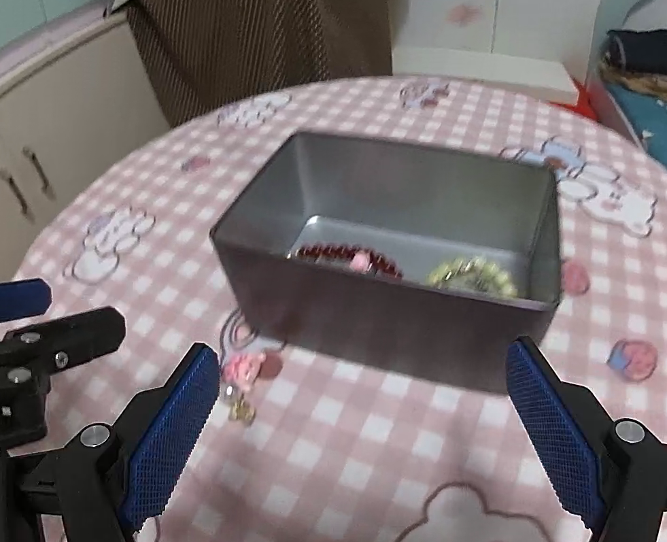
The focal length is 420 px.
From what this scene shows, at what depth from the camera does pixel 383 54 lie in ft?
3.560

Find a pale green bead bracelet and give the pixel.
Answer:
[470, 274]

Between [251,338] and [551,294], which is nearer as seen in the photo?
[551,294]

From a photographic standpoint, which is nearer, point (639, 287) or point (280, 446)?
point (280, 446)

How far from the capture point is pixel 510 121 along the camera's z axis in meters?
0.350

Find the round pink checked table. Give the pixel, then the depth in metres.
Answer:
(365, 468), 0.169 metres

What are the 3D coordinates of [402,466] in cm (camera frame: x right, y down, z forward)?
(2.9, 8.6, 16.8)

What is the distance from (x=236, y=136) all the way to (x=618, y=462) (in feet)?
1.263

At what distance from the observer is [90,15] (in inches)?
30.49

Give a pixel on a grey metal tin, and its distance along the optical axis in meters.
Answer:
(385, 311), 0.164 meters

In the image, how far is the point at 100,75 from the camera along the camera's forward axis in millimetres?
778

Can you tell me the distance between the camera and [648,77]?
943mm

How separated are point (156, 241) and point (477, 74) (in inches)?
49.44

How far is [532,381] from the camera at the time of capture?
0.093m

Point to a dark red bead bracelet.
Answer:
(337,254)

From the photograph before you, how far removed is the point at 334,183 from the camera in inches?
9.86

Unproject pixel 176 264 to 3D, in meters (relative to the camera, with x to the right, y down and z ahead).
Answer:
(-0.105, -0.003, 0.267)

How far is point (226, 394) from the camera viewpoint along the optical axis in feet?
0.655

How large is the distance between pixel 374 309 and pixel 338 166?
10.5 cm

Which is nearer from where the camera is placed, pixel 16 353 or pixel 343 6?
pixel 16 353

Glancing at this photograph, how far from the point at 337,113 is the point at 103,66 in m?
0.735
